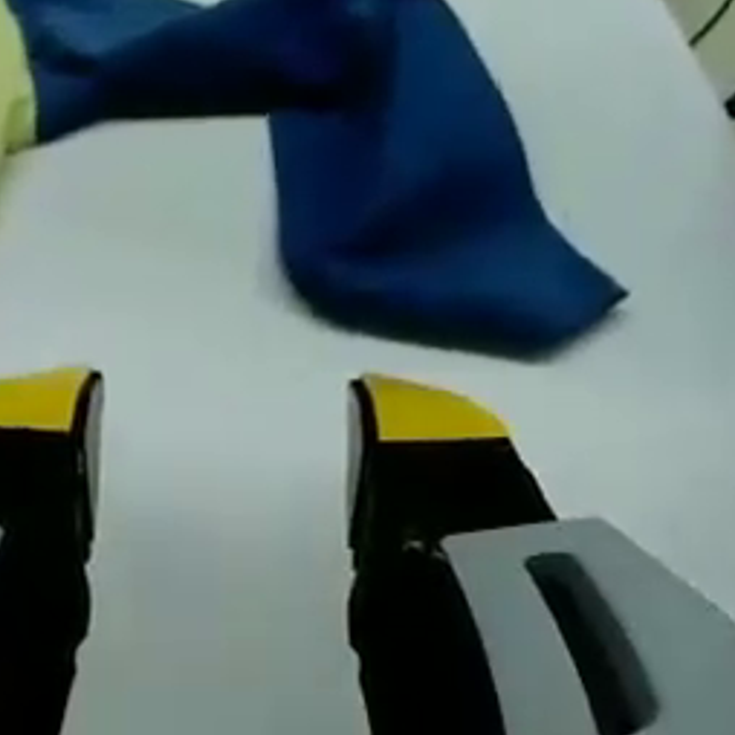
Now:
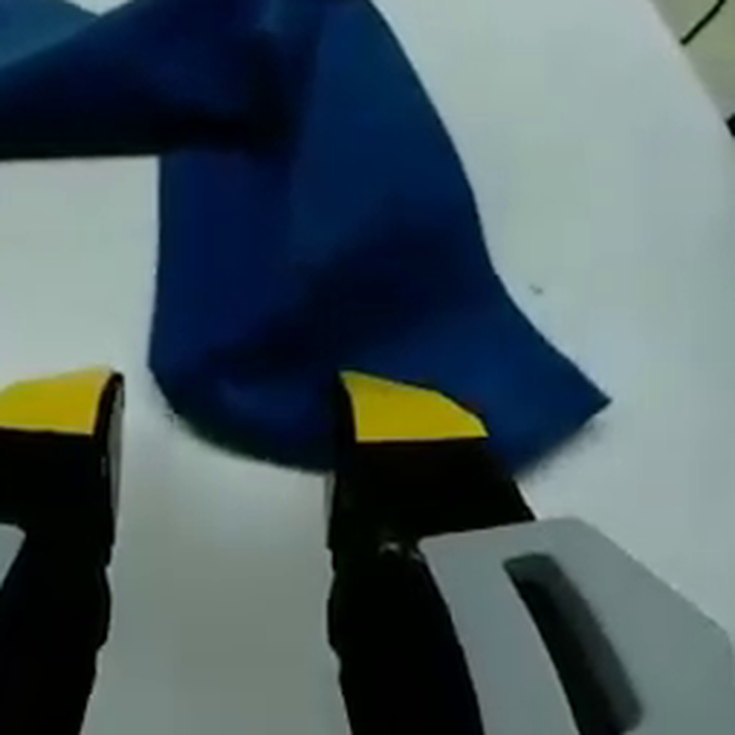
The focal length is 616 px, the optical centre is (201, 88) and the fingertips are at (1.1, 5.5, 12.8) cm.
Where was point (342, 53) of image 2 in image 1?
[419, 36]
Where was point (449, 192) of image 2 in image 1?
[505, 144]
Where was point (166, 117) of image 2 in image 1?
[276, 84]
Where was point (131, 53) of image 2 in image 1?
[245, 34]
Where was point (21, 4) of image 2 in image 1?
out of view
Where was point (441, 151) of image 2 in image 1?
[499, 113]
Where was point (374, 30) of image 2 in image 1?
[444, 18]
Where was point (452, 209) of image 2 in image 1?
[507, 157]
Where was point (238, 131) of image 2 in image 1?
[334, 97]
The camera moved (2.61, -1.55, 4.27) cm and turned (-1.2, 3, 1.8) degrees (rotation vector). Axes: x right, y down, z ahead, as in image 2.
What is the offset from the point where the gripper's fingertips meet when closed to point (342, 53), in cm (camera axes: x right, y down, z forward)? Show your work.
Match in image 1: (419, 36)
Lens distortion: too large to triangulate
Depth ≈ 16.2 cm
Right of the camera = (x - centre x) * depth / focal length = (342 - 201) * 16.2 / 616 = 3.7 cm
Down from the camera = (y - centre y) * depth / focal length = (53 - 88) * 16.2 / 616 = -0.9 cm
From the fingertips = (right, down, depth) - fingertips = (3.7, -0.9, 16.2) - (1.1, 5.5, 12.8) = (2.6, -6.4, 3.4) cm
Between the fingers? no
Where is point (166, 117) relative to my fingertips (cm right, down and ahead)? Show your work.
Match in image 1: (276, 84)
Lens distortion: small
Corrected for the turn = (276, 84) rotated by (1.2, -3, -1.8) degrees = (243, 69)
Shift in x = 243 - 166 = 77 px
Pixels from centre = 243 - 201 = 42 px
Depth = (focal length * move right - pixels from centre * move ahead) / shift = (616 * 2.61 - 42 * 4.27) / 77 = (1607.76 - 179.34) / 77 = 1428.42 / 77 = 18.6 cm
Right of the camera = (x - centre x) * depth / focal length = (166 - 201) * 18.6 / 616 = -1.1 cm
Down from the camera = (y - centre y) * depth / focal length = (117 - 88) * 18.6 / 616 = 0.9 cm
From the fingertips = (right, down, depth) - fingertips = (-1.1, 0.9, 18.6) - (1.1, 5.5, 12.8) = (-2.2, -4.6, 5.8) cm
Between the fingers? no
